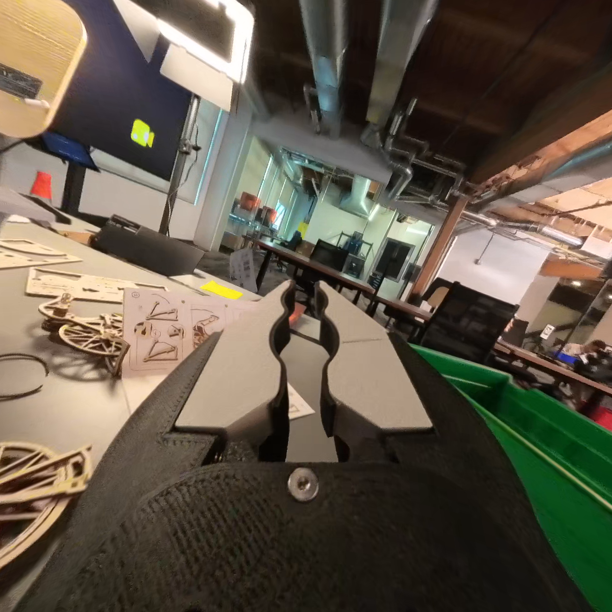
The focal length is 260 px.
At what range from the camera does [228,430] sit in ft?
0.209

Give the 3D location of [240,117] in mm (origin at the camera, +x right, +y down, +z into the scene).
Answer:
(-1219, -3526, 4802)

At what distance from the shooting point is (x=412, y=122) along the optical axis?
4108 millimetres

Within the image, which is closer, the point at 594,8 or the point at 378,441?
the point at 378,441

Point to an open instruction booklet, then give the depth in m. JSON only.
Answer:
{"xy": [158, 331], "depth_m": 0.252}

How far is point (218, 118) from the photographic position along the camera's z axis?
4.655 m

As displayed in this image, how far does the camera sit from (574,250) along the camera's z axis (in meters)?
4.787

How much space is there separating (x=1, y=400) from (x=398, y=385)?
24.1cm

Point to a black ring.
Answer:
(23, 377)

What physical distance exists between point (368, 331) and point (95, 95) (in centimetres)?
209.5

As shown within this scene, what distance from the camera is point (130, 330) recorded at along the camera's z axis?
23.6cm

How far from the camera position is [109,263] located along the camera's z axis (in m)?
0.464

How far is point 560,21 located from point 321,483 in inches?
147.66

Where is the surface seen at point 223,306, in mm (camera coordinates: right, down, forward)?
(-100, 1, 311)

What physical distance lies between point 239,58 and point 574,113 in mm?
3534

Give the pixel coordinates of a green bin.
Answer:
(546,447)

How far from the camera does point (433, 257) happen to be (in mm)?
4745

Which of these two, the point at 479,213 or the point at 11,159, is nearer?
the point at 11,159

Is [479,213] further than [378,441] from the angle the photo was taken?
Yes

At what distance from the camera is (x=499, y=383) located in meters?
0.349

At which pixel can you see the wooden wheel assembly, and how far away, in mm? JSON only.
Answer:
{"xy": [33, 473], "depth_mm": 128}
